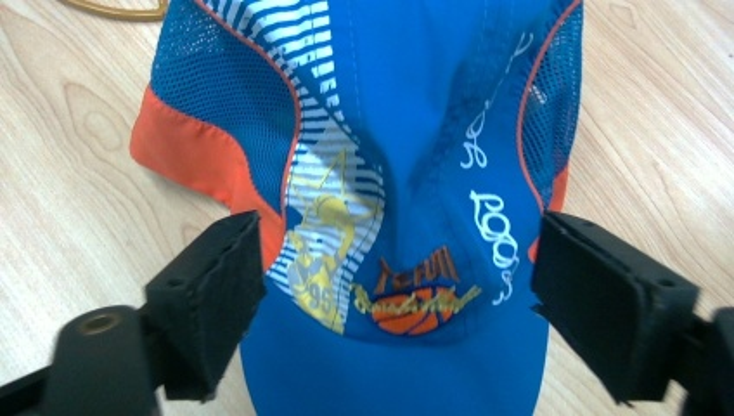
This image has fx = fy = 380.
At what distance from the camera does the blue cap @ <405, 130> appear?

It's about 97 mm away.

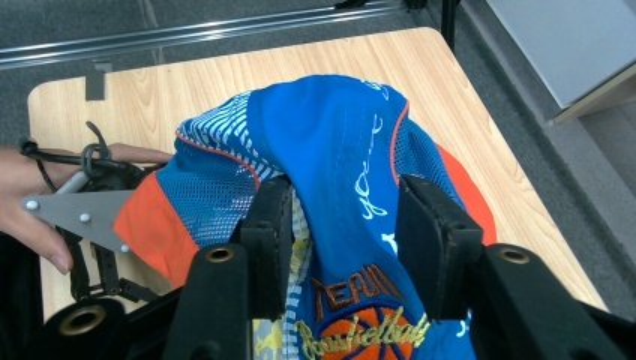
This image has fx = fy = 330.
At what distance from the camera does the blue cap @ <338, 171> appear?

It's about 134 mm away.

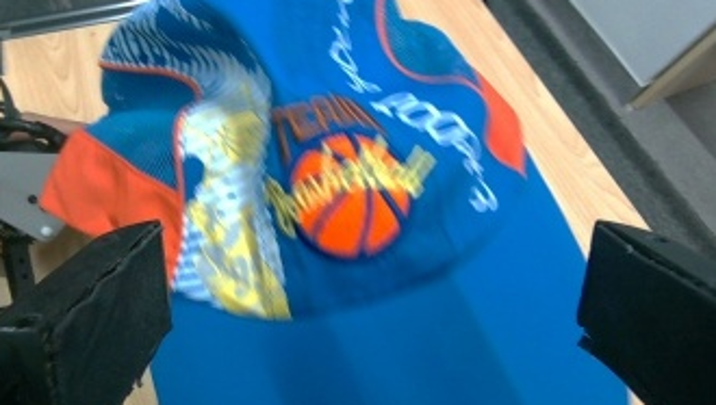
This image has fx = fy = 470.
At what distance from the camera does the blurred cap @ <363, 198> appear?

It's about 124 mm away.

